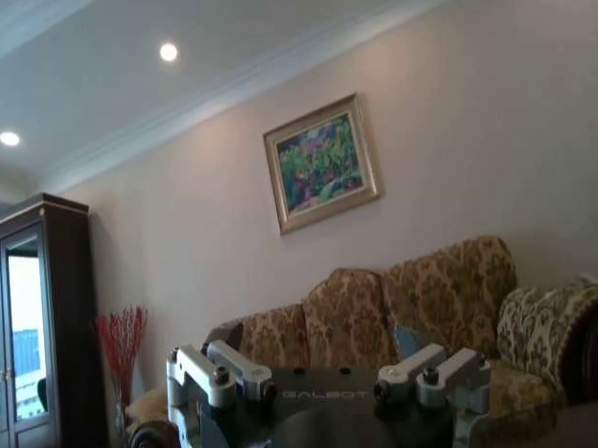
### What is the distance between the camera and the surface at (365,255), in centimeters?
around 227.7 cm

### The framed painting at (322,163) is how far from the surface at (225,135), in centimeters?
around 87.1 cm

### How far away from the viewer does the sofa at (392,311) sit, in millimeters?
around 1892 mm

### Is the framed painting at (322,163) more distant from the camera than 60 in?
yes

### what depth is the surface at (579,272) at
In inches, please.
around 76.4 in

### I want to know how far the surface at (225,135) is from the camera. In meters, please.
around 2.672 m

